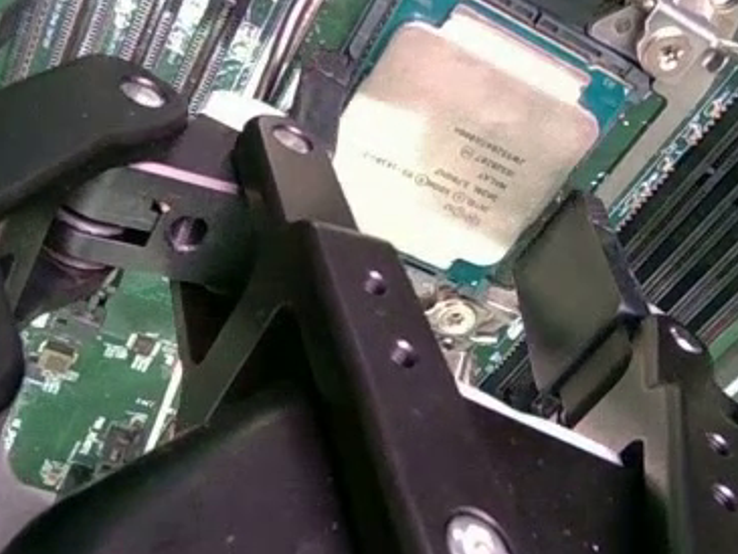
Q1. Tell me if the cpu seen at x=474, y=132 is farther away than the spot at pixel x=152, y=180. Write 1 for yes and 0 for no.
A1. 1

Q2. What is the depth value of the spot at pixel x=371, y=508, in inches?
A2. 2.6 in

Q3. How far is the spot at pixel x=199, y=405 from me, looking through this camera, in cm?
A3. 10.3 cm

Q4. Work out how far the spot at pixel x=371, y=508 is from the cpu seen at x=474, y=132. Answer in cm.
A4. 8.9 cm

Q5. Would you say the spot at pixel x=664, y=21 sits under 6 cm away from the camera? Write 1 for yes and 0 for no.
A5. 0

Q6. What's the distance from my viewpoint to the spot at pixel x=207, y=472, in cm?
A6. 6.5 cm

